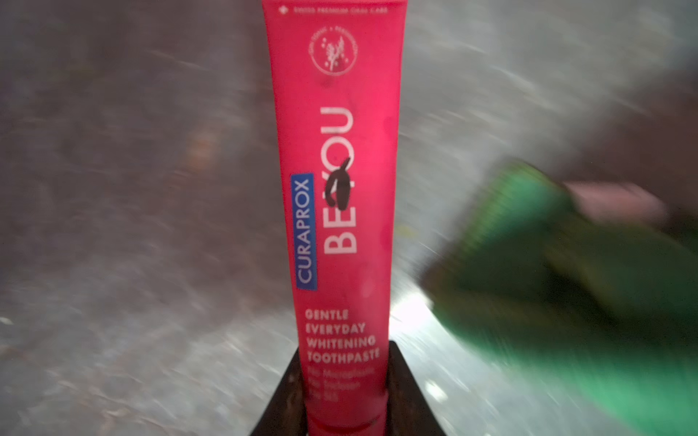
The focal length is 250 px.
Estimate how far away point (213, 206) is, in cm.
11.8
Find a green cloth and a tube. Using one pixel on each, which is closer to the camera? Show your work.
Green cloth: at (570, 297), depth ~ 11.8 cm
Tube: at (335, 43), depth ~ 6.7 cm
Compare the depths: 6.7 < 11.8
Closer to the camera: tube
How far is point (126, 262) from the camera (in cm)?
12.5
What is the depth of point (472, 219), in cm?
11.4
